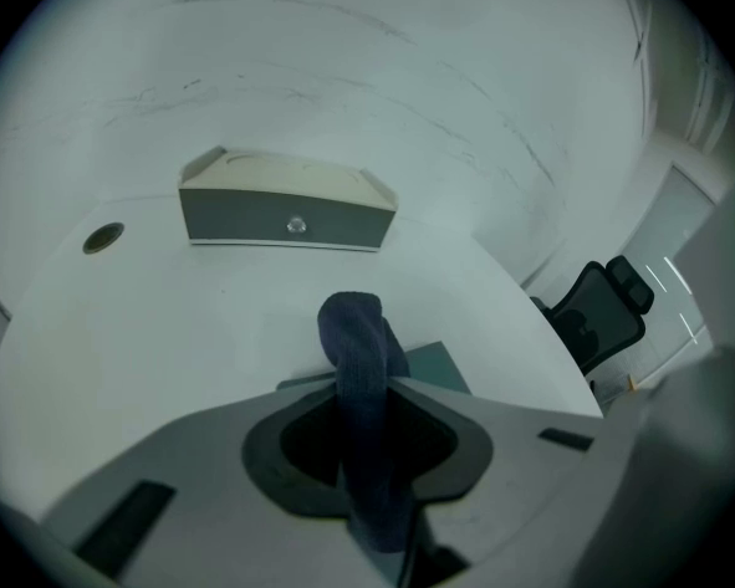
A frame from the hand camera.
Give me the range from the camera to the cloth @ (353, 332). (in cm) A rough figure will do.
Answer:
9 cm
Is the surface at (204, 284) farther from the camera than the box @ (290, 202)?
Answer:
No
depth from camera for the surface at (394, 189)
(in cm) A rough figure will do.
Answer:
33 cm
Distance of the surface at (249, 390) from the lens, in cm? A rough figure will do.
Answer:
10 cm
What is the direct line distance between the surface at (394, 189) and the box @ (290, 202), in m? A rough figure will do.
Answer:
0.24 m
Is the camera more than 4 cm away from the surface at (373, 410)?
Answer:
Yes
